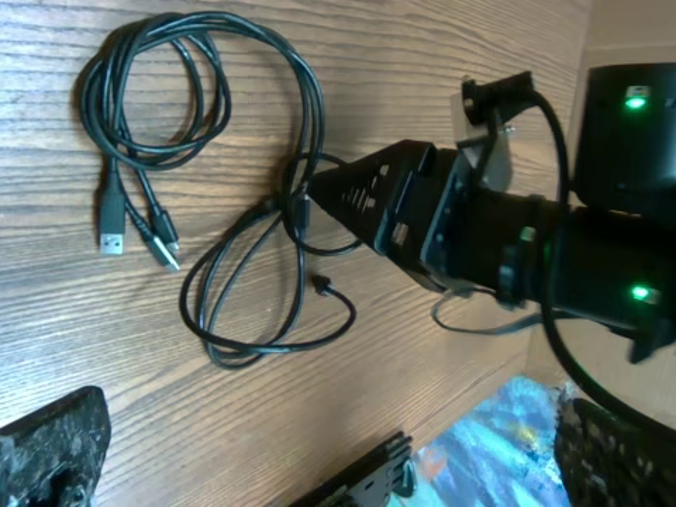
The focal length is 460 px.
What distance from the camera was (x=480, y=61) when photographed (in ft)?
1.730

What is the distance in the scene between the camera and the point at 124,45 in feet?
0.825

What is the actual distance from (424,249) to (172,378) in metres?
0.215

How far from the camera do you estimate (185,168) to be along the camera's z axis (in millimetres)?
304

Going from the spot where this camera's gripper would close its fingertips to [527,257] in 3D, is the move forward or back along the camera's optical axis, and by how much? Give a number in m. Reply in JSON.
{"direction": "forward", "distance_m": 0.135}

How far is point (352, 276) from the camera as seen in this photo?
1.488ft

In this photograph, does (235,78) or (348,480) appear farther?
(348,480)

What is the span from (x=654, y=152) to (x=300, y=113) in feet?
0.808

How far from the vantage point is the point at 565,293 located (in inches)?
8.83

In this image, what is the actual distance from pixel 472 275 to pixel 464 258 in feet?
0.034

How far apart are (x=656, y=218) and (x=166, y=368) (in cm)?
31.1

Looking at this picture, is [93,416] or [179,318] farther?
[179,318]

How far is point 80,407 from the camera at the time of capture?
85 mm

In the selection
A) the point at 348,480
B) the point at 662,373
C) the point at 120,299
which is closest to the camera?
the point at 120,299

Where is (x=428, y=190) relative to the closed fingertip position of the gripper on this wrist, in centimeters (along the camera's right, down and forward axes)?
(4.9, -6.7, 14.7)

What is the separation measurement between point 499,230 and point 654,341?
0.086 meters

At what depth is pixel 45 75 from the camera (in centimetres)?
23.8

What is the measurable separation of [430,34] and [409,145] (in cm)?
25.6

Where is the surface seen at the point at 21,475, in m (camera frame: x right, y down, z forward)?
(-0.049, 0.034, 0.070)

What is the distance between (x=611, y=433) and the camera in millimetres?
78

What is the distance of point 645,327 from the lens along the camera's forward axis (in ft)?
0.670

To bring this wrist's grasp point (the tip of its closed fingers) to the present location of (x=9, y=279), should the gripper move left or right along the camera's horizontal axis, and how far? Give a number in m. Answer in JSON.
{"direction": "left", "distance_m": 0.179}

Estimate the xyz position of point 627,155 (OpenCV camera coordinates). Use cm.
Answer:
(12.4, -4.2, 19.4)

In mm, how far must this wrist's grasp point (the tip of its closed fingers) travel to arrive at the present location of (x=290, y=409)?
361

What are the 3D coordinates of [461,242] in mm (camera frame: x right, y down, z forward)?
(68, -6, 253)

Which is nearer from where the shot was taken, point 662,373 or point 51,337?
point 51,337

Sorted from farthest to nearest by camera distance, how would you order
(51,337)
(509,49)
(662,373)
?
(662,373) → (509,49) → (51,337)
